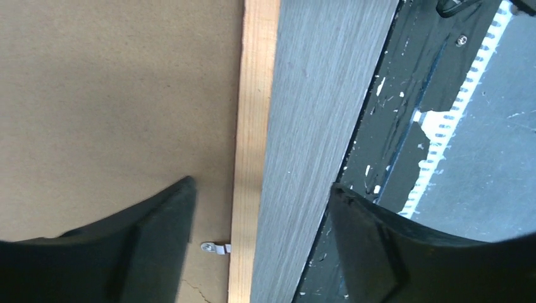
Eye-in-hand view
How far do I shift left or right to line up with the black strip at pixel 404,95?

Right by 14.5 cm.

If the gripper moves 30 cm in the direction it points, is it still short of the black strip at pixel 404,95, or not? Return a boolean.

False

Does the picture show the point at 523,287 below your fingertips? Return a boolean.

True.

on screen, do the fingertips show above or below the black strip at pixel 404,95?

Below.

